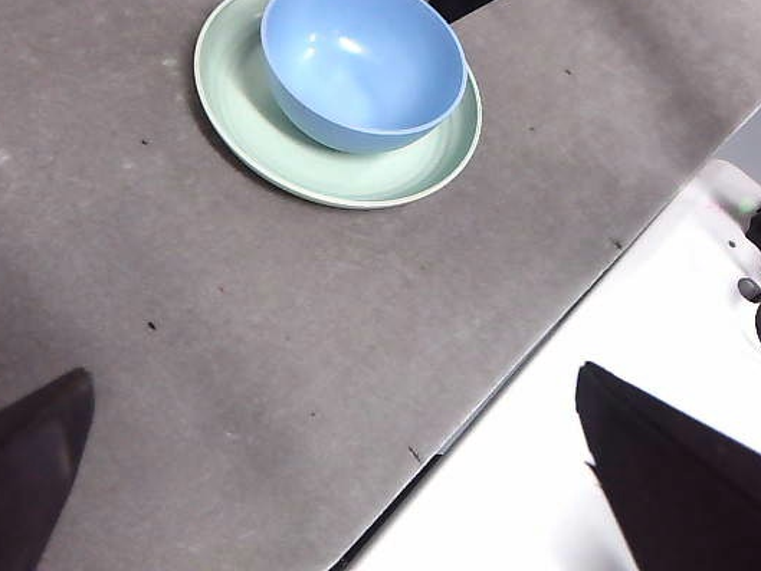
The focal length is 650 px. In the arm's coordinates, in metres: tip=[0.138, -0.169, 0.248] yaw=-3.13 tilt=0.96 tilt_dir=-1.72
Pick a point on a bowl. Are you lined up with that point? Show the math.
Bowl: at (363, 53)
Spot straight below the gripper: (238, 552)
Offset right in the image ≈ 0.063 m
Offset up in the image ≈ 0.325 m
Image right, in the arm's axes = (cos(yaw), sin(yaw)) = (cos(-3.13), sin(-3.13)) = (-1.000, -0.012)
Image up, in the arm's axes = (-sin(yaw), cos(yaw)) = (0.012, -1.000)
Move = offset right × image right + offset up × image up = 0.063 × (-1.000, -0.012) + 0.325 × (0.012, -1.000) = (-0.059, -0.326) m
Target = tip + move = (0.138, -0.169) + (-0.059, -0.326) = (0.079, -0.495) m
Length of the move = √((-0.059)² + (-0.326)²) = 0.331 m
Lined up (within 0.02 m)? 0.331 ≥ 0.02, so no
